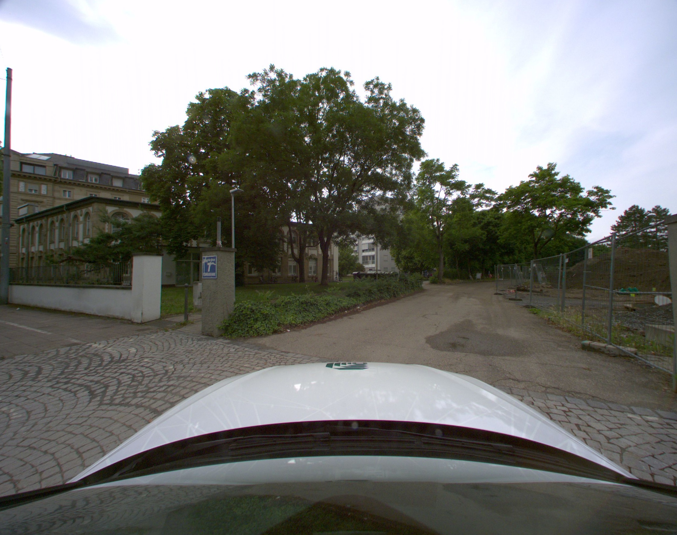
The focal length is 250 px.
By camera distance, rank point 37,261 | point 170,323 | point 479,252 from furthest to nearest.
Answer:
point 479,252 > point 37,261 > point 170,323

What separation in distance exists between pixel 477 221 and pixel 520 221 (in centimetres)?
998

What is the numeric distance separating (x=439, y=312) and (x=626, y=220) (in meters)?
89.7

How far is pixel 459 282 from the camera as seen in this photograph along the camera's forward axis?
107 ft

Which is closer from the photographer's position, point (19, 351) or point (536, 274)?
point (19, 351)

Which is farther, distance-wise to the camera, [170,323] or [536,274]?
[536,274]

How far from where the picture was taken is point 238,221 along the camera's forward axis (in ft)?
47.2

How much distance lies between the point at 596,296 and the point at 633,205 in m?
89.7

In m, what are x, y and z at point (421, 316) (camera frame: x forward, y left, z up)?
(8.12, -2.50, -1.60)

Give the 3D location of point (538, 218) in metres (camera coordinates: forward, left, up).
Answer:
(23.40, -18.06, 4.30)

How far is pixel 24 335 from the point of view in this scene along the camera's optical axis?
5.98 metres

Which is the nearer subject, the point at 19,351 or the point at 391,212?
the point at 19,351

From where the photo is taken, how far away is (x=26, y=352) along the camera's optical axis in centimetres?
472

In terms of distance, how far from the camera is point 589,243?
212 inches

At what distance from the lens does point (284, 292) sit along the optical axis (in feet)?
49.8

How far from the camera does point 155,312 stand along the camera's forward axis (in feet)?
23.6

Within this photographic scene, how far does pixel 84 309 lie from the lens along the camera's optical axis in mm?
8635

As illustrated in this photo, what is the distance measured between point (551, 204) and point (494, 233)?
12.4 meters

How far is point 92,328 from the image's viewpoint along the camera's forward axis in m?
6.55

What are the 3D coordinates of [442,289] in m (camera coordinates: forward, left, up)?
(21.66, -8.46, -1.98)

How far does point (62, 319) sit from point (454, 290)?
2194 centimetres

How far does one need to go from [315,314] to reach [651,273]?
24834 mm

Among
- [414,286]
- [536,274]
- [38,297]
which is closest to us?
[536,274]
